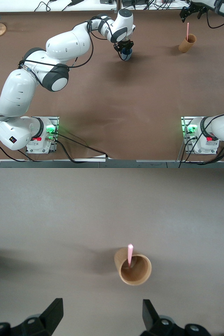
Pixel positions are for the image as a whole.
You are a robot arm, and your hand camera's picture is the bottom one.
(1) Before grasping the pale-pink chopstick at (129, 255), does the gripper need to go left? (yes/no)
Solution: No.
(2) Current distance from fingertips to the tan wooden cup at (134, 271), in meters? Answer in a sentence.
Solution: From the end effector fingertips to the tan wooden cup at (134, 271) it is 0.26 m.
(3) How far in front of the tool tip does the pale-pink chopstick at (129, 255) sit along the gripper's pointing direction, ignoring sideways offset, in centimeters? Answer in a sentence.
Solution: The gripper's remaining advance to be level with the pale-pink chopstick at (129, 255) is 13 cm.
